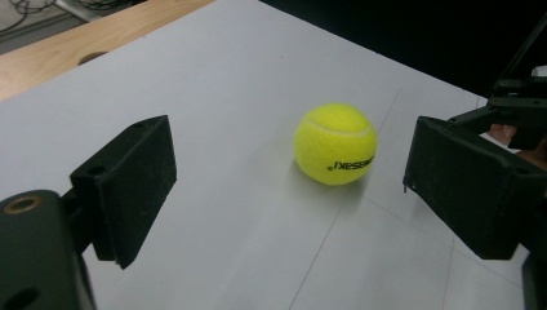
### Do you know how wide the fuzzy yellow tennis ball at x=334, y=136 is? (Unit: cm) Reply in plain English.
6.2cm wide.

